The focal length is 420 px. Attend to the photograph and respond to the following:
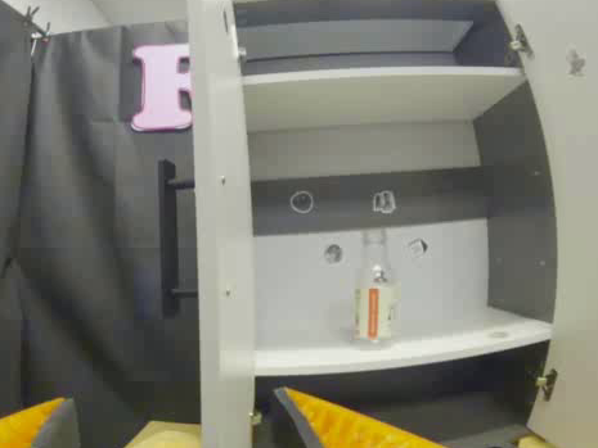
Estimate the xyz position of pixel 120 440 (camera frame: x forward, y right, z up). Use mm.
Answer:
(941, -445, -721)

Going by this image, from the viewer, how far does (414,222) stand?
0.847 m

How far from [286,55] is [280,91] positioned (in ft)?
0.814

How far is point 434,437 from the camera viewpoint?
2.062ft

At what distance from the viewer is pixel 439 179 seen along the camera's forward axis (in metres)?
0.853

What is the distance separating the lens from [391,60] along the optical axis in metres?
0.827

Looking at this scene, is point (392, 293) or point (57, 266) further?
point (57, 266)

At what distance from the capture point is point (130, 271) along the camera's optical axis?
985mm

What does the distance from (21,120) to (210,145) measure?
104.4 centimetres

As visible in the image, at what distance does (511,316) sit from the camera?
71.7cm

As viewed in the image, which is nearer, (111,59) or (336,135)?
(336,135)

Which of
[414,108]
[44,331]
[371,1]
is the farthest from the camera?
[44,331]

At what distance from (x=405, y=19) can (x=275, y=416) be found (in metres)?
0.763

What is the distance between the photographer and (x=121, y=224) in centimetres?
99.4

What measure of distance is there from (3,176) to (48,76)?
15.41 inches

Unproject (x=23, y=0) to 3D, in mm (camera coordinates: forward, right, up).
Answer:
(1137, -1033, 1034)

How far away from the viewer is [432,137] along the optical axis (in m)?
0.858

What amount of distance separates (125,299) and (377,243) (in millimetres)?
684

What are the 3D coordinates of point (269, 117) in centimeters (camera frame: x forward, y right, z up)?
(75.1, -5.0, 22.7)

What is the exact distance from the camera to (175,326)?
0.989 meters

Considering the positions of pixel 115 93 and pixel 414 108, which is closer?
pixel 414 108

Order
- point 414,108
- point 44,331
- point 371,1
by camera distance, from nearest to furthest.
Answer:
1. point 371,1
2. point 414,108
3. point 44,331

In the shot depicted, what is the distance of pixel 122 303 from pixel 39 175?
1.558ft
